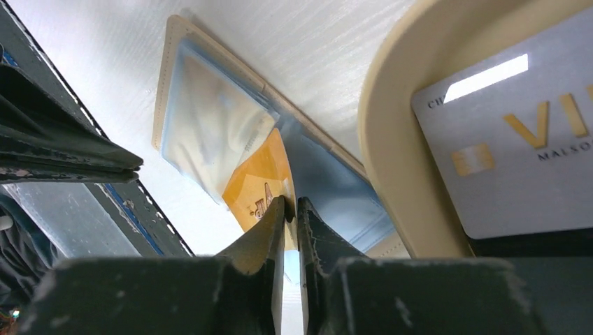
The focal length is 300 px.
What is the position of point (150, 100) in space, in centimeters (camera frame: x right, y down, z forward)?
(-9.6, -4.5, 20.0)

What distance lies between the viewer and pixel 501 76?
86 mm

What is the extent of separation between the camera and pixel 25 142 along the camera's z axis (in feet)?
0.38

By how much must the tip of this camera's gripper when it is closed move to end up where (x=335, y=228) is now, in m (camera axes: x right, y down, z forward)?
(0.023, 0.015, 0.010)

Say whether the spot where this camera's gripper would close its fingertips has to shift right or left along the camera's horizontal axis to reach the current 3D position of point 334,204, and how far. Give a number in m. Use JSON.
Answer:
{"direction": "right", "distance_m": 0.021}

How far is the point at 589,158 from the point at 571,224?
20 mm

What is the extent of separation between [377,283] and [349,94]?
10.2 centimetres

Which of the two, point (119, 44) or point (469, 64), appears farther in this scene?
point (119, 44)

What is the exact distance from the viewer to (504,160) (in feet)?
0.30

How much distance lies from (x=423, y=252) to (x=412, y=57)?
5.8 centimetres

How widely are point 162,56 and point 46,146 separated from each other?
73 millimetres

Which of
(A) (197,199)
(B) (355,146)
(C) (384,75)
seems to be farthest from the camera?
(A) (197,199)

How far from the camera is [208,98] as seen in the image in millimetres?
155

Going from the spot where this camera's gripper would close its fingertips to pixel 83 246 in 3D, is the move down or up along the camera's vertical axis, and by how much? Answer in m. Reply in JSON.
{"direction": "down", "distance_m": 0.116}

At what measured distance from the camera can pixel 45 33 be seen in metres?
0.23

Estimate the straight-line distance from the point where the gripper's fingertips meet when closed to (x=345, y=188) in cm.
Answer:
2.7

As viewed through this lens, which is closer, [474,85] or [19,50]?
[474,85]

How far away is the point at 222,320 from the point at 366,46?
10.3 centimetres

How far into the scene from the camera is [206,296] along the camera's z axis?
33mm

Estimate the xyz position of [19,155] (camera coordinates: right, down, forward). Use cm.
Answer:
(-10.8, -0.5, 11.8)

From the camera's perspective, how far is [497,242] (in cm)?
10.0

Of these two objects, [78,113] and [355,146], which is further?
[78,113]

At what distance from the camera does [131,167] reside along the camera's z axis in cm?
14.6

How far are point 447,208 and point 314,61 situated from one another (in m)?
0.08

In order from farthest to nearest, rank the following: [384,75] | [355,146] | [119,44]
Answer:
1. [119,44]
2. [355,146]
3. [384,75]

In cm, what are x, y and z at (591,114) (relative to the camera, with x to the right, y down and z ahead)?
(7.6, -1.4, 7.7)

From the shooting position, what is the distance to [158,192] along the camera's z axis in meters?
0.26
